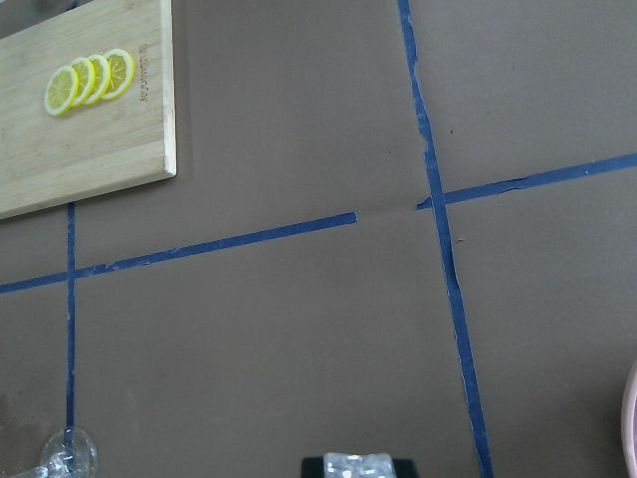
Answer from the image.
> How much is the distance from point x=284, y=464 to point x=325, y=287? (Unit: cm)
~15.4cm
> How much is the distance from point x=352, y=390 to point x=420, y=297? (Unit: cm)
~9.7cm
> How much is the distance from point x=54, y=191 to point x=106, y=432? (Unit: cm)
~26.6cm
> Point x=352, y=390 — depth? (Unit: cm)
~38.5cm
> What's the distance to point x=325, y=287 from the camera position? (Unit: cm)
~40.9cm
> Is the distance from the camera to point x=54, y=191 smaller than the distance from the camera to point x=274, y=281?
no
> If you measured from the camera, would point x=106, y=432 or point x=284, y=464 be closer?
point x=284, y=464
